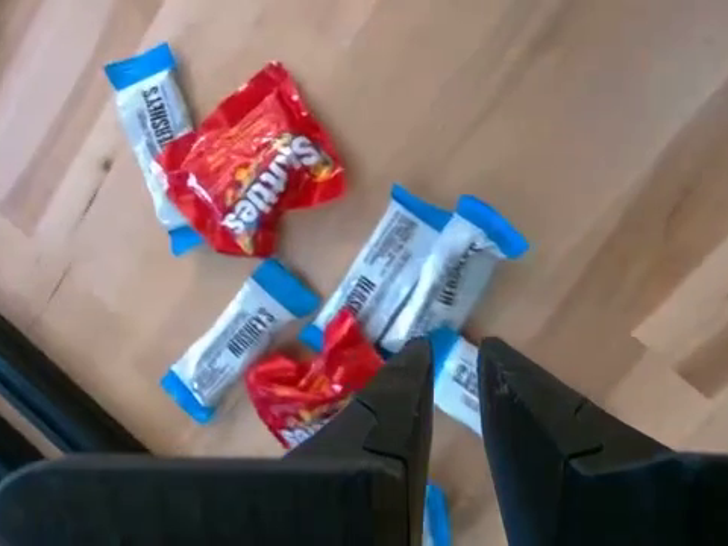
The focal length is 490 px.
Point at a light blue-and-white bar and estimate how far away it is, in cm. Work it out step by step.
Location: (455, 378)
Endpoints: (453, 332), (457, 420)
Size in the image = √((457 − 453)² + (420 − 332)²) = 88 px
Actual size ≈ 3.9 cm
Depth = focal length × actual size ÷ size in the image = 490 × 3.9 ÷ 88 = 21.7 cm
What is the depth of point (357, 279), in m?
0.224
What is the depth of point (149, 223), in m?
0.256
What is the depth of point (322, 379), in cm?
22.5
